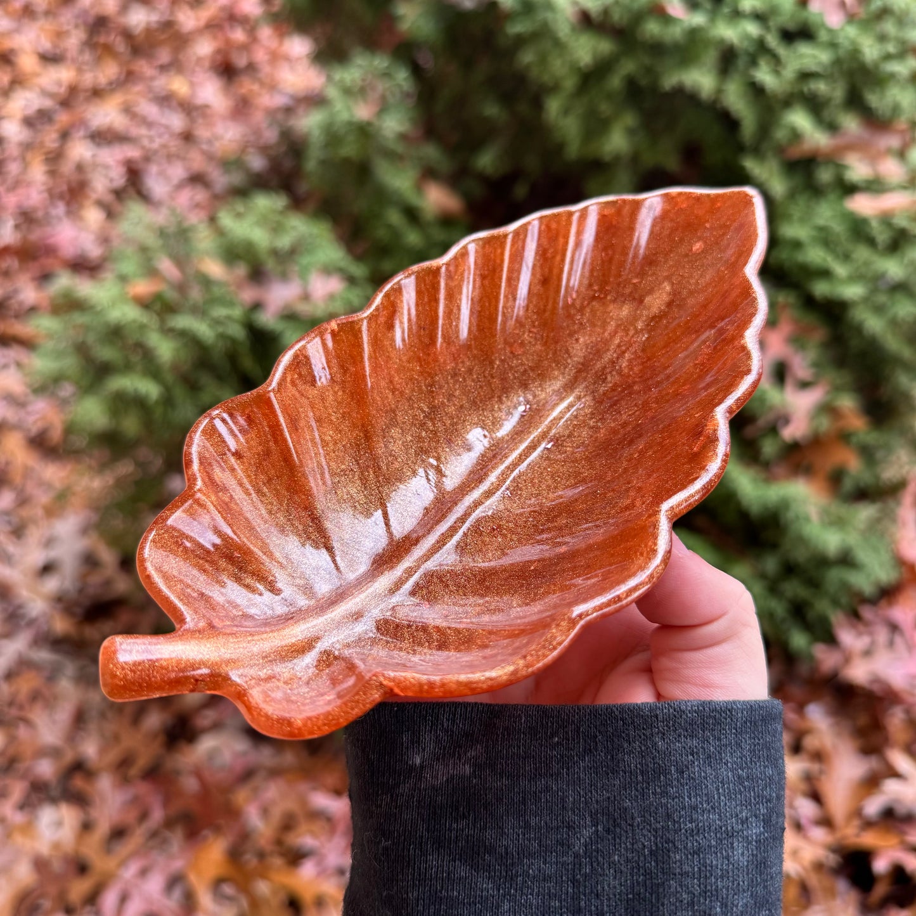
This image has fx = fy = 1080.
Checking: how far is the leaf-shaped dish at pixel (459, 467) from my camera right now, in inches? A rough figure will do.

~10 in

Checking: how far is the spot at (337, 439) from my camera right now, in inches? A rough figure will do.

~9 in

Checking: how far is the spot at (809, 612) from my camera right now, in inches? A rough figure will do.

~14 in

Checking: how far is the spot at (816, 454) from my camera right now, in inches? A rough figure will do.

~14 in

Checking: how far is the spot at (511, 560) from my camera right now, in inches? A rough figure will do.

~9 in

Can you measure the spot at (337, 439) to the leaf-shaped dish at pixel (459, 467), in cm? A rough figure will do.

~3 cm

